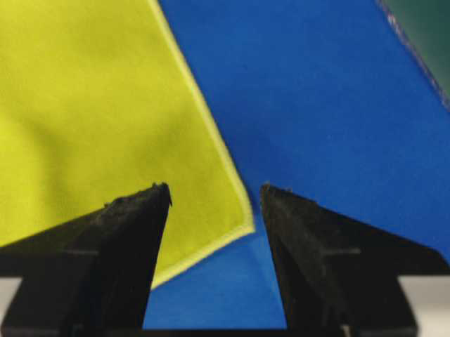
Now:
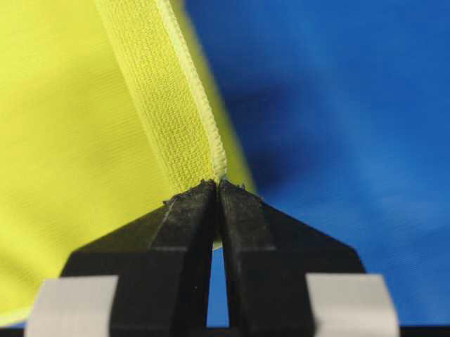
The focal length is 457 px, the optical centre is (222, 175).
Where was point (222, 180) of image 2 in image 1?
moved
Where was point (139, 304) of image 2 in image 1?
on the gripper
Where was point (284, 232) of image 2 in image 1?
on the gripper
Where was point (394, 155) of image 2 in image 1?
hidden
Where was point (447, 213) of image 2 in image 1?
hidden
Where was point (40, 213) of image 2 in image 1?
out of view
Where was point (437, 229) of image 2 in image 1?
hidden
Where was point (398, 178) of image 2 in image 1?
hidden
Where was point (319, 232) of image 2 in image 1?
on the gripper
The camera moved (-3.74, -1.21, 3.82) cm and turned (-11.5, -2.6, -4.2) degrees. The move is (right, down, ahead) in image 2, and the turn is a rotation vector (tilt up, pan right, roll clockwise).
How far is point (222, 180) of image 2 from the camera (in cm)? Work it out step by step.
In image 1: it moved, so can't triangulate
Depth ≈ 15.4 cm
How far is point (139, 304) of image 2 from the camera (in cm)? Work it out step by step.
In image 1: it moves with the camera, so can't triangulate
Depth ≈ 7.7 cm
